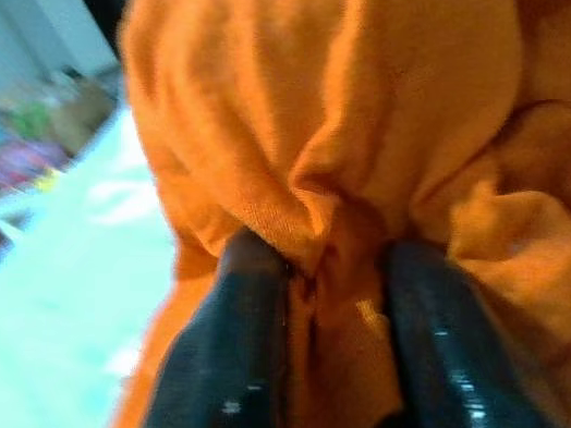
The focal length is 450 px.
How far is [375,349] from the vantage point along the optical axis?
7.1 centimetres

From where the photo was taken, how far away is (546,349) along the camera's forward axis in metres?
0.076

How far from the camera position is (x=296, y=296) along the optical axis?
0.274ft

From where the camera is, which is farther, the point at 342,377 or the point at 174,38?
the point at 174,38

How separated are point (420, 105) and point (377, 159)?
1.3 centimetres

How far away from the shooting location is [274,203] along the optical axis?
85 mm

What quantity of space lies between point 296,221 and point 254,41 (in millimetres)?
35

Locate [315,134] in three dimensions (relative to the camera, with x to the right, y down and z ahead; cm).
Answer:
(0.6, -1.5, 8.2)

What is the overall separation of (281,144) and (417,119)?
2.7 centimetres

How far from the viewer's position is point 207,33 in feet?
0.291

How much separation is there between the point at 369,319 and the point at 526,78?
6.0cm

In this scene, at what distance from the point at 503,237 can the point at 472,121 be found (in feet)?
0.078

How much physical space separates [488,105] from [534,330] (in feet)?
0.142

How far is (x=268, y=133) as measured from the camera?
0.085 metres

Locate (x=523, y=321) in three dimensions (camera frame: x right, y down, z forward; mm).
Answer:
(43, 19, 76)

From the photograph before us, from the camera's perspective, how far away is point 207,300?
0.076 m

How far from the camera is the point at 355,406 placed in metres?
0.067

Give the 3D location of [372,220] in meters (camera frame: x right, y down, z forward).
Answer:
(0.018, 0.001, 0.090)

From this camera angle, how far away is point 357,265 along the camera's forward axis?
0.286ft
